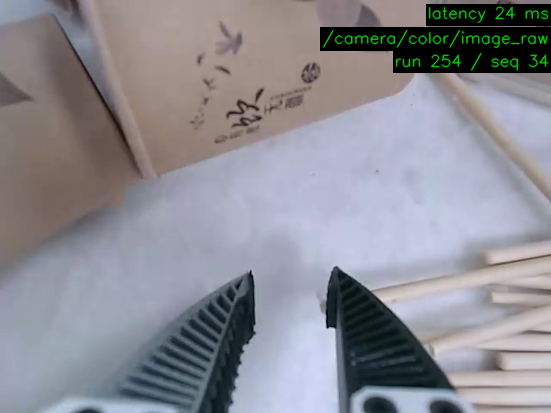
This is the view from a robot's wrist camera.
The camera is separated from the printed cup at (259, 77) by 0.087 m.
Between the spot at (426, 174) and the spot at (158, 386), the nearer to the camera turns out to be the spot at (158, 386).
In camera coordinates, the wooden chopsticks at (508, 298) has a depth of 0.127 m.
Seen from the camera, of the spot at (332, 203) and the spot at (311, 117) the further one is the spot at (332, 203).
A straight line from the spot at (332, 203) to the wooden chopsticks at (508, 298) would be 0.064 m long.
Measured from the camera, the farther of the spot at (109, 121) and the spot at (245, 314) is the spot at (245, 314).
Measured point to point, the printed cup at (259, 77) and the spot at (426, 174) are 0.075 m apart.
